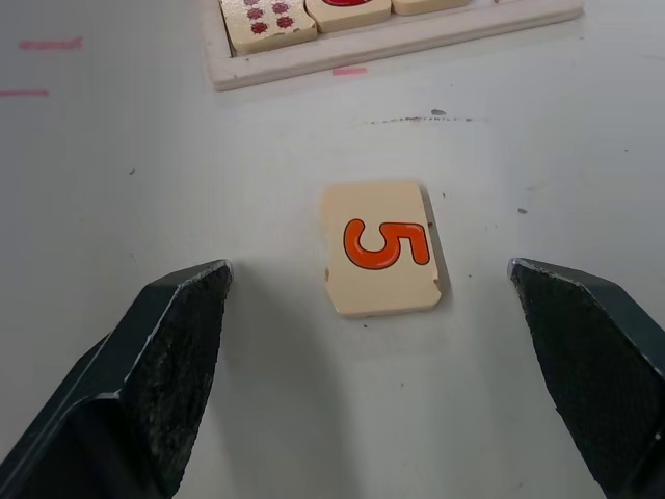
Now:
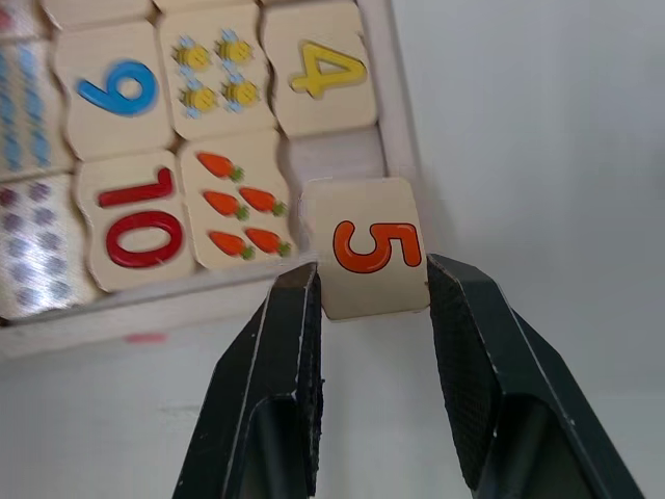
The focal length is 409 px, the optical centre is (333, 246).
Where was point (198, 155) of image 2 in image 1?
out of view
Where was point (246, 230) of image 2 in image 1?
out of view
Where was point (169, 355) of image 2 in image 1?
[373, 73]
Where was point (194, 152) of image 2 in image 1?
out of view
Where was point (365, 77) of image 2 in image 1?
out of view
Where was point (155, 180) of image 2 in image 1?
out of view
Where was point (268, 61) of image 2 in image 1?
out of view
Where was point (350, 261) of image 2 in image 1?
moved
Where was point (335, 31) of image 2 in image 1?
out of view
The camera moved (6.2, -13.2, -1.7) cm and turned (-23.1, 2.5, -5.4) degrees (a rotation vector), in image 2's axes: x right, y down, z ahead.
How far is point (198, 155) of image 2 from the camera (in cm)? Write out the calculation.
Match in image 1: out of view, so can't triangulate
Estimated depth ≈ 11.0 cm
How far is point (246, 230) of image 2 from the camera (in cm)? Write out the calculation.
Match in image 1: out of view, so can't triangulate
Estimated depth ≈ 11.1 cm
